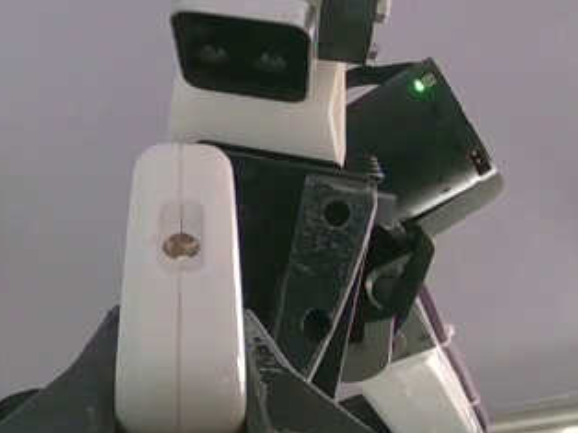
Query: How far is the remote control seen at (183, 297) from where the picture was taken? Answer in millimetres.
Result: about 98 mm
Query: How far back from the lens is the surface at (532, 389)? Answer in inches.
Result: about 35.8 in
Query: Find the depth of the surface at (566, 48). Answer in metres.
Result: about 0.767 m
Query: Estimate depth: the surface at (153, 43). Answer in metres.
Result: about 0.687 m
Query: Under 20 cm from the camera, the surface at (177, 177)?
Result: yes
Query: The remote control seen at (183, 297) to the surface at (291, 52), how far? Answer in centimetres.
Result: about 12.6 cm
